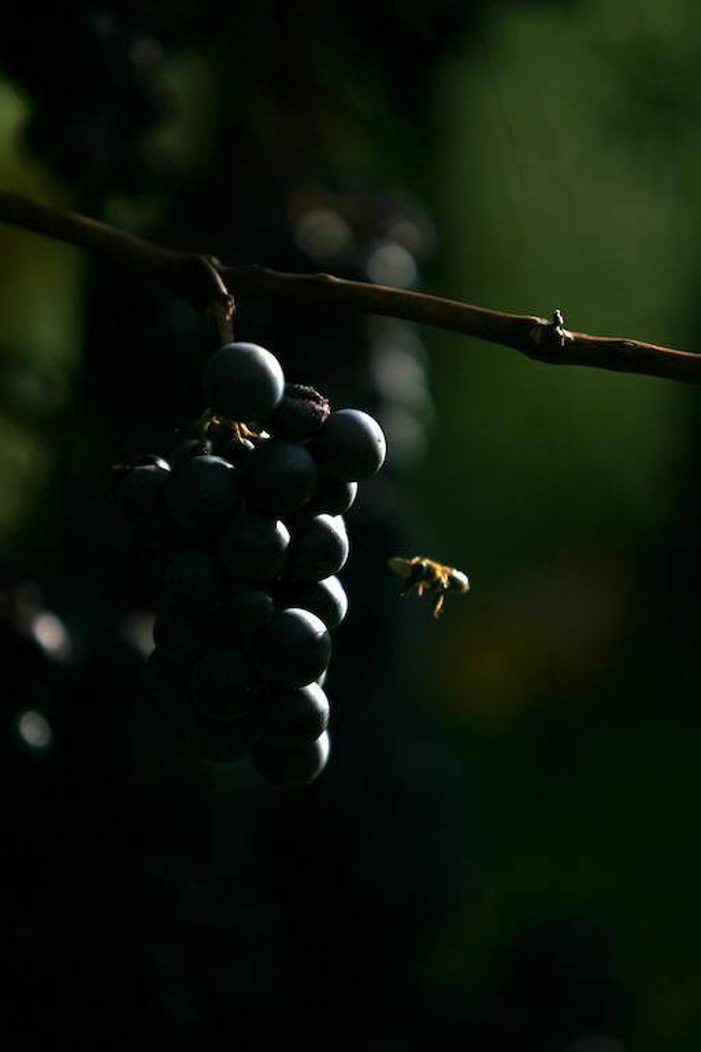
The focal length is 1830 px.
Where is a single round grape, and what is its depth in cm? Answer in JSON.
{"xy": [243, 382], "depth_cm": 32.5}
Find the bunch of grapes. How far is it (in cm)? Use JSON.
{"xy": [251, 560], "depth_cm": 33.4}
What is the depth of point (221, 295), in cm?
34.6
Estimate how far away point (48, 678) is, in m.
0.48
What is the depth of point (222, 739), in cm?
35.5
